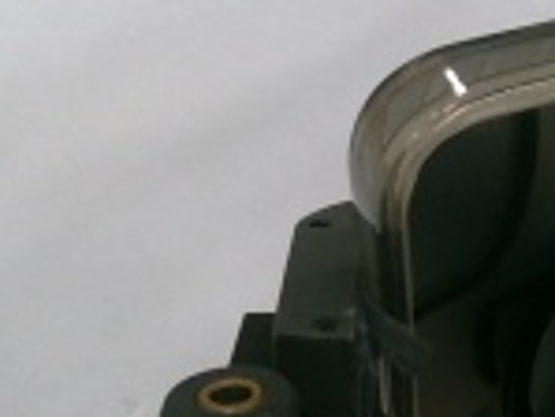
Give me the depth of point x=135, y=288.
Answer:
25.3 centimetres
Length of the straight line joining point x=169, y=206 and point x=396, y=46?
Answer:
12.9 centimetres
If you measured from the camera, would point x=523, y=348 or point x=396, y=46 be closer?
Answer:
Point x=523, y=348
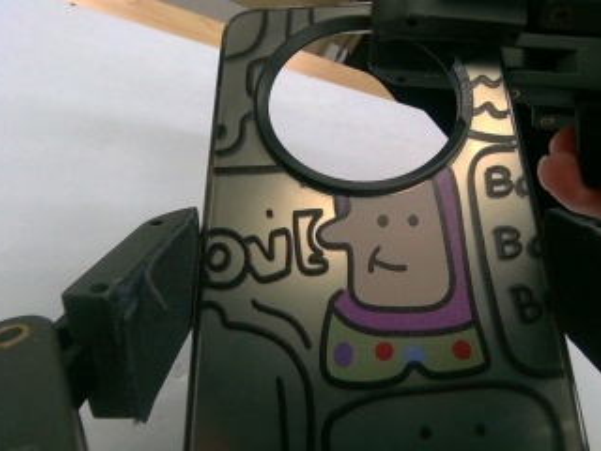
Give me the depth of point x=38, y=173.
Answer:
17.5 centimetres
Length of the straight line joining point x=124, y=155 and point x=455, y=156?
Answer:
16.8 centimetres
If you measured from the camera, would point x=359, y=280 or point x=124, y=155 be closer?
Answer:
Point x=359, y=280
